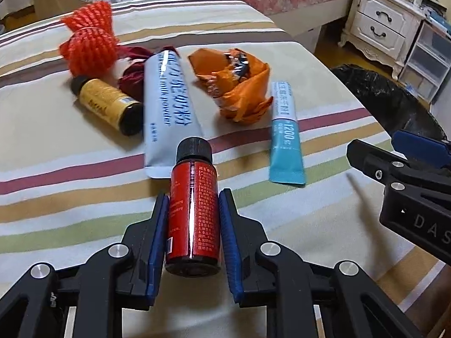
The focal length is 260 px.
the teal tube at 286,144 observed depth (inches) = 6.3
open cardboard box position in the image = no open cardboard box in this image
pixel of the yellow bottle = 107,106
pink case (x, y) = can't see any pink case
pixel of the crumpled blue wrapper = not in this picture
